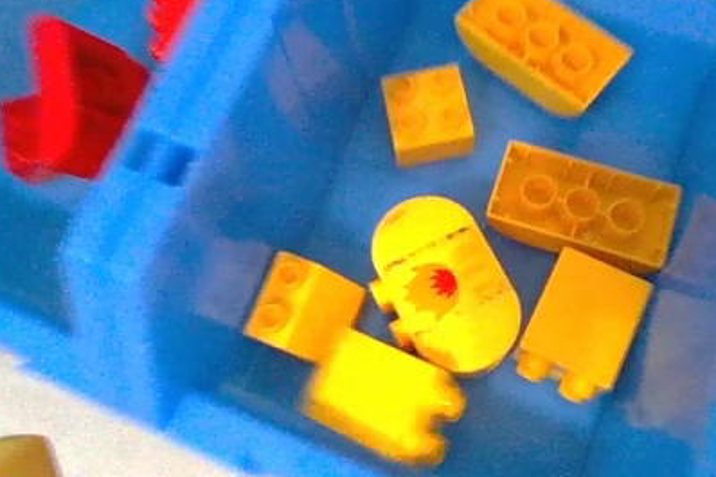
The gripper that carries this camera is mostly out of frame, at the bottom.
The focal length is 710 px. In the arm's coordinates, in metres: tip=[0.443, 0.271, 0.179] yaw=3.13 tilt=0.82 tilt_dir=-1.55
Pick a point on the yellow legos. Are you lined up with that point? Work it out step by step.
Yellow legos: pixel (580, 204)
Going straight down, the gripper lands at: (407, 472)
Offset right in the image ≈ 0.065 m
Offset up in the image ≈ 0.091 m
Image right, in the arm's axes = (cos(yaw), sin(yaw)) = (cos(3.13), sin(3.13)) = (-1.000, 0.012)
Image up, in the arm's axes = (-sin(yaw), cos(yaw)) = (-0.012, -1.000)
Move = offset right * image right + offset up * image up = 0.065 * (-1.000, 0.012) + 0.091 * (-0.012, -1.000) = (-0.066, -0.090) m
New position = tip + move = (0.443, 0.271) + (-0.066, -0.090) = (0.377, 0.181) m
Length of the move = sqrt((-0.066)^2 + (-0.090)^2) = 0.112 m
Lined up (within 0.02 m)? 0.112 >= 0.02, so no
